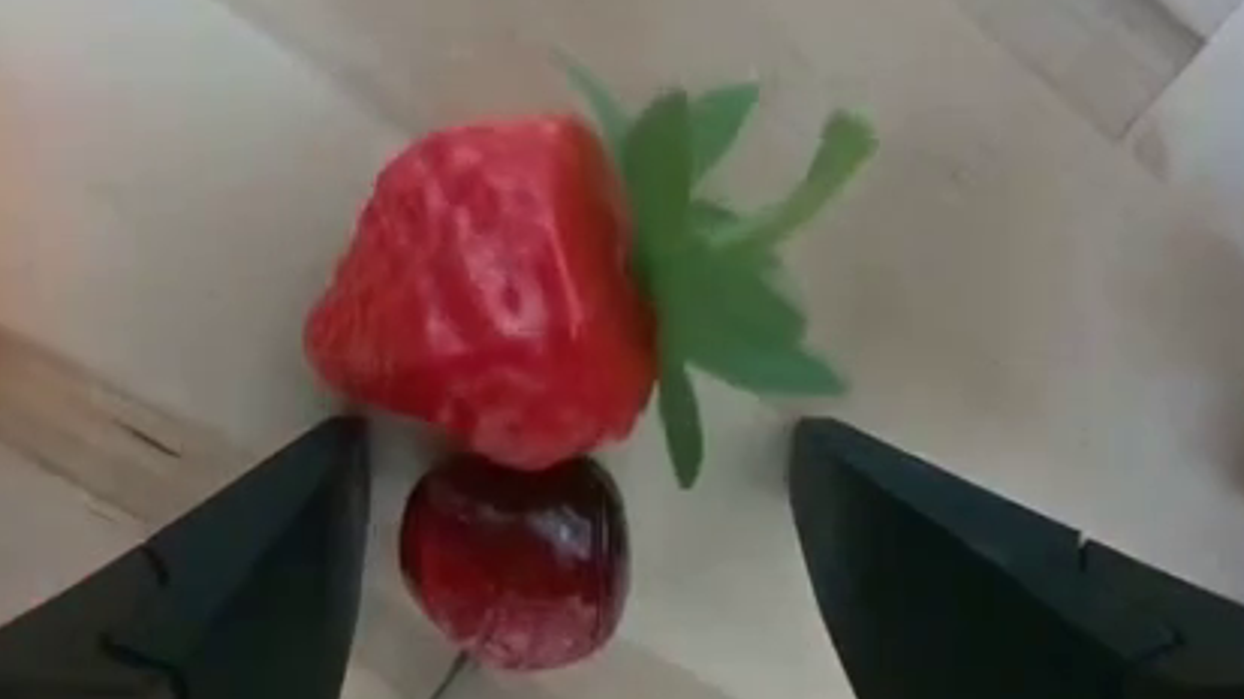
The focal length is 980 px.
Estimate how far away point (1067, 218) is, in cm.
10.7
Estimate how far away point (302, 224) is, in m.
0.107
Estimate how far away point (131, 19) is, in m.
0.100
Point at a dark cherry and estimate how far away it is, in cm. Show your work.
Location: (516, 552)
Edges: (399, 563), (628, 563)
Span in the image = 628 - 399 = 229 px
Physical span ≈ 2.5 cm
Depth = focal length * physical span / span in the image = 980 * 2.5 / 229 = 10.7 cm
